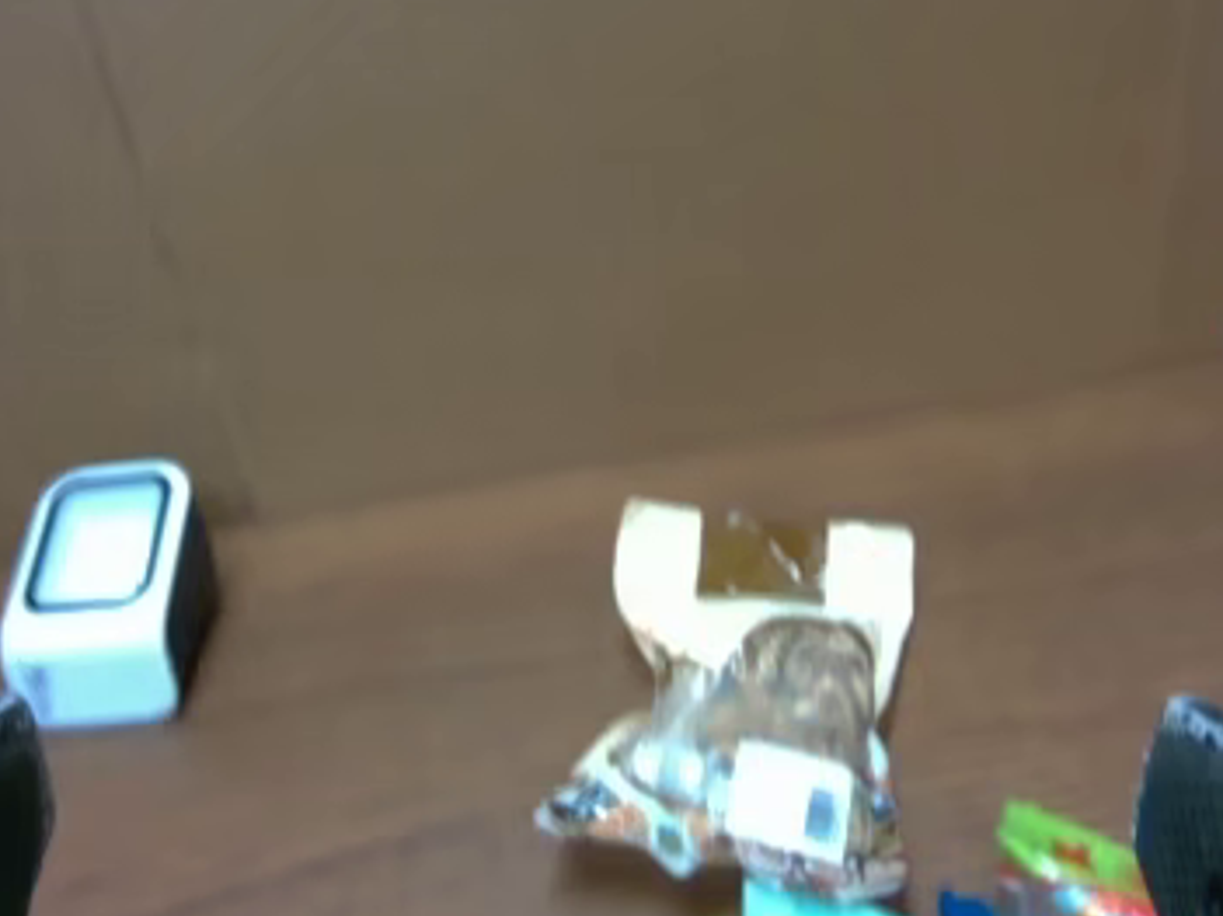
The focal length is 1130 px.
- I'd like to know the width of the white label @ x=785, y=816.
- around 0.050m
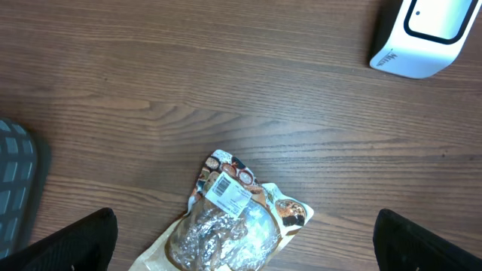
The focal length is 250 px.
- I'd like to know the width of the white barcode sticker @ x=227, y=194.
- around 0.048m
